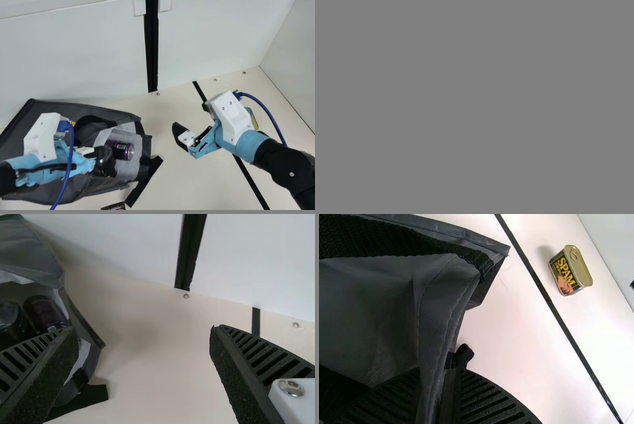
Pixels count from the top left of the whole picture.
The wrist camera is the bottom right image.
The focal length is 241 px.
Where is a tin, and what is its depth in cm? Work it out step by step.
Position in the image: (571, 270)
Edge pixels: (560, 250), (578, 290)
Apparent size = sqrt((578 - 560)**2 + (290 - 250)**2) = 44 px
True size ~ 8.4 cm
Depth = focal length * true size / apparent size = 241 * 8.4 / 44 = 46.0 cm
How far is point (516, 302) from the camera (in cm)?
41.9
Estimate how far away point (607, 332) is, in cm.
54.3
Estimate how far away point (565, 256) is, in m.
0.459
